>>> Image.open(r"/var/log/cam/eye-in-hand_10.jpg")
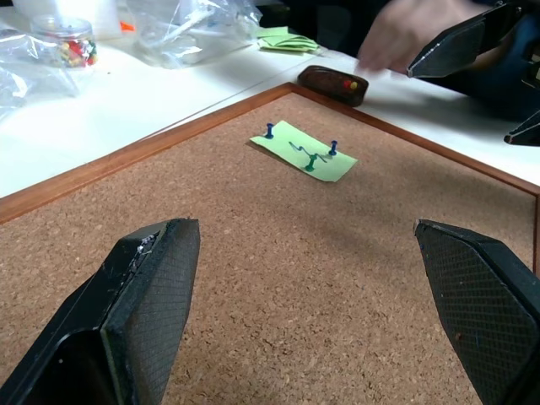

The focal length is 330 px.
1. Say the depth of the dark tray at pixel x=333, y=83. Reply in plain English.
The camera is 0.441m from the dark tray at pixel x=333, y=83.
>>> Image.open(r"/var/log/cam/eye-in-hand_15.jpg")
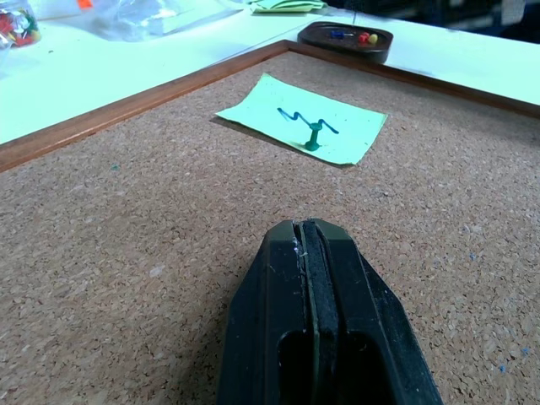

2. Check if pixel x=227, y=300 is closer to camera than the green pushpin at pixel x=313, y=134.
yes
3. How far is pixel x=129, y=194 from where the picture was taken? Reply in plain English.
Around 0.136m.
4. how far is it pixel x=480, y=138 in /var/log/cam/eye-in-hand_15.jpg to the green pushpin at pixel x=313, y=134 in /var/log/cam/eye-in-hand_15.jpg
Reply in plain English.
The distance is about 0.103m.
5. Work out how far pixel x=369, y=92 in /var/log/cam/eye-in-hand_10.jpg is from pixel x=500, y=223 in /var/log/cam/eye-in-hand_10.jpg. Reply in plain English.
Just about 0.272m.
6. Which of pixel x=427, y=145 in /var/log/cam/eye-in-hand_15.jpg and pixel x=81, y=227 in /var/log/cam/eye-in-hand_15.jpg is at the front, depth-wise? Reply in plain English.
Pixel x=81, y=227 in /var/log/cam/eye-in-hand_15.jpg is closer to the camera.
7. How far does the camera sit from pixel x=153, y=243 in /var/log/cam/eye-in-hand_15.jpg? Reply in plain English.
Estimated at 0.117m.
